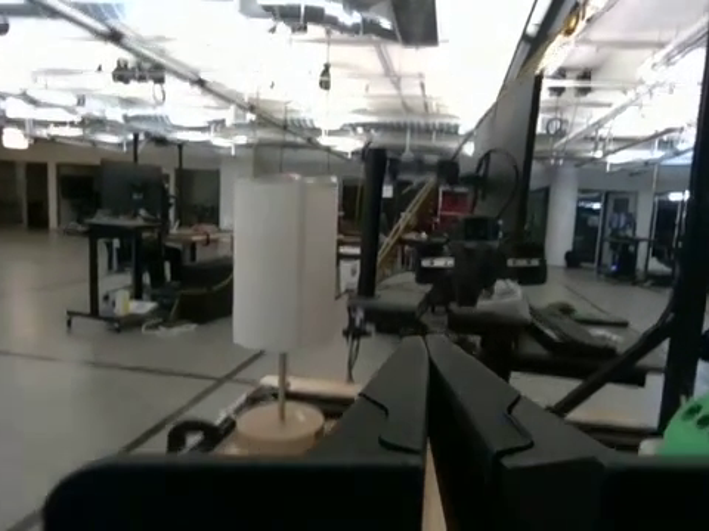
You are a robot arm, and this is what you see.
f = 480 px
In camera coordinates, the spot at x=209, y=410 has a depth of 2.94 m.
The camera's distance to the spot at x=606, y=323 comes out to 1.36 m.
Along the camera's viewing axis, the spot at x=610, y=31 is 4.37 m out.
